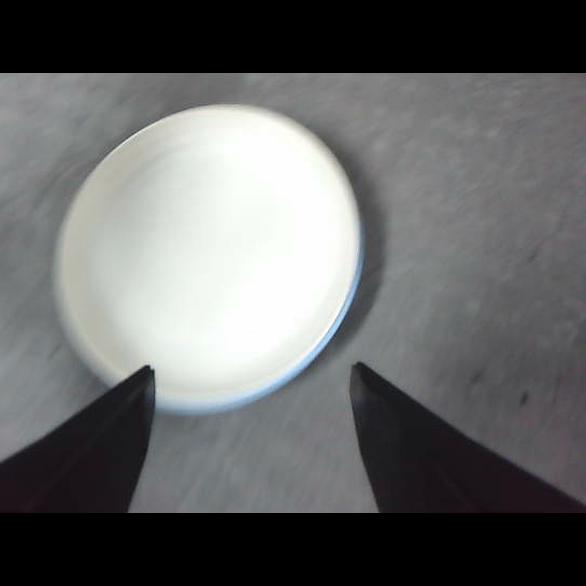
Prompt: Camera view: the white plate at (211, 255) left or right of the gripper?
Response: Left, that's it.

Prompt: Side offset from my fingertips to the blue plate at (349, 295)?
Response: It's 5.5 cm to the right.

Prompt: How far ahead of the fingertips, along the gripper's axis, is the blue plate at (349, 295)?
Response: It's 14.6 cm.

